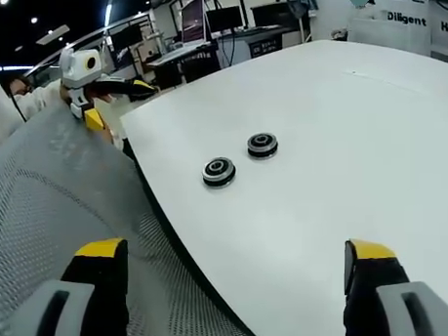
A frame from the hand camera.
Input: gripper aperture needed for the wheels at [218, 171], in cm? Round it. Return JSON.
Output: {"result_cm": 4}
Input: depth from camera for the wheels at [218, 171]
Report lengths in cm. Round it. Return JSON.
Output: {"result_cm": 25}
